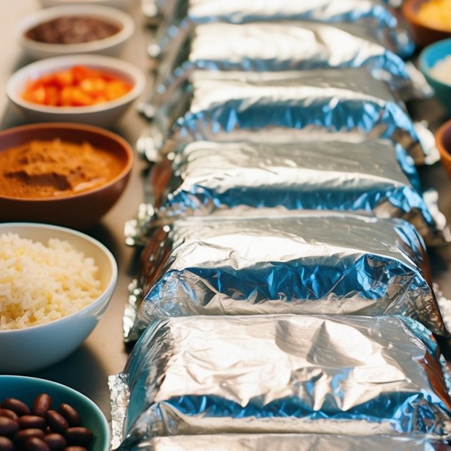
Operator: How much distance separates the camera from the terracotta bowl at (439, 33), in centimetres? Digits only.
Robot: 135.0
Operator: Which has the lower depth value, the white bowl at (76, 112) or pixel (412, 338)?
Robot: pixel (412, 338)
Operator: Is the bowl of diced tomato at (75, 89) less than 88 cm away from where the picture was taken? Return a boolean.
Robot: false
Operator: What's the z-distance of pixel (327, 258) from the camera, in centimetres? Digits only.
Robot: 100.2
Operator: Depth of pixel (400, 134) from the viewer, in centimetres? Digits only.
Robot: 117.6
